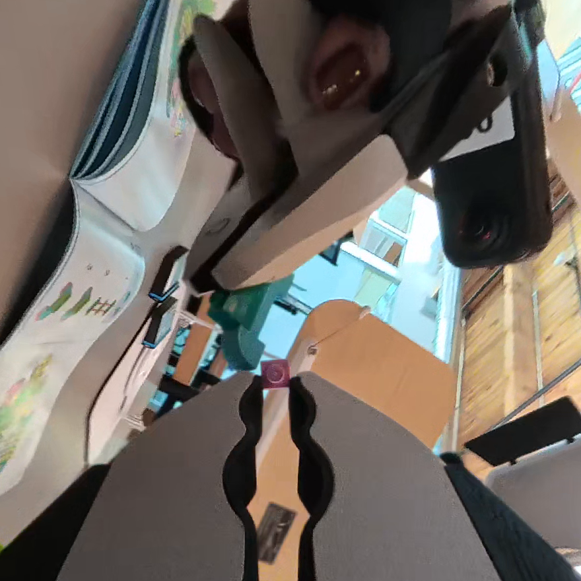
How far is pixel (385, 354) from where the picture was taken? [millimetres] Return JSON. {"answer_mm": 636}
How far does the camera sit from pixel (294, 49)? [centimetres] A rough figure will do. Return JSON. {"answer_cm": 14}
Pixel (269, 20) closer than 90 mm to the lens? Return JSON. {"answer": false}
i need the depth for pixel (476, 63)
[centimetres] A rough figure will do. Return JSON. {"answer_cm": 16}
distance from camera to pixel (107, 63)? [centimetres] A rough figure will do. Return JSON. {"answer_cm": 23}
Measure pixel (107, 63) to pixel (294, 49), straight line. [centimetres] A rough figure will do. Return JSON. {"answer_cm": 12}
